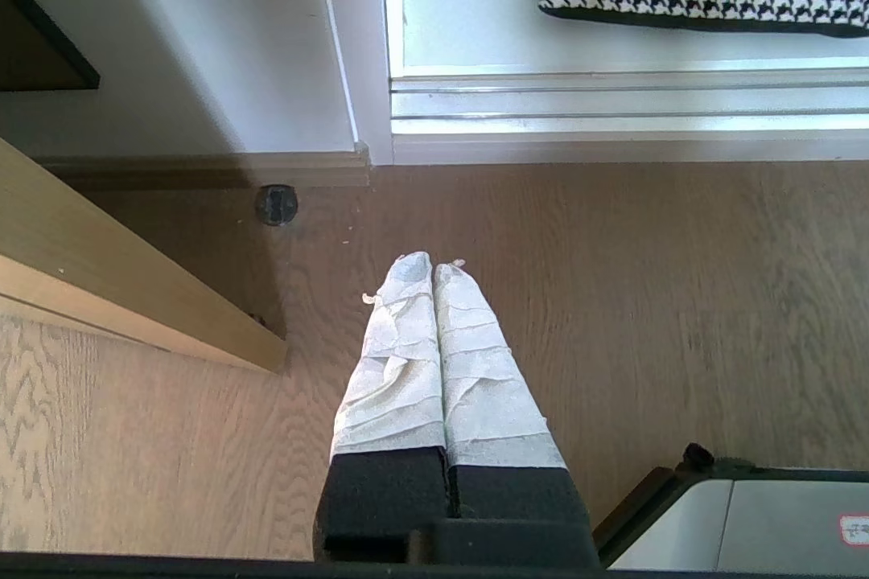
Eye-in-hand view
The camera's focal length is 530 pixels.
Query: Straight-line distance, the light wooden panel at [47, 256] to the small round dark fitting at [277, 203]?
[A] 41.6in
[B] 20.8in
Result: [B] 20.8in
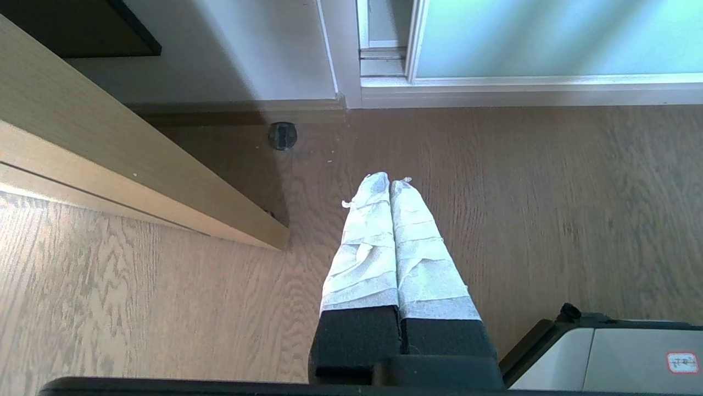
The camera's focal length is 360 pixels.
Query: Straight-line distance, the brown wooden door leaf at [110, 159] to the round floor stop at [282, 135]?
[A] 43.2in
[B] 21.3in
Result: [B] 21.3in
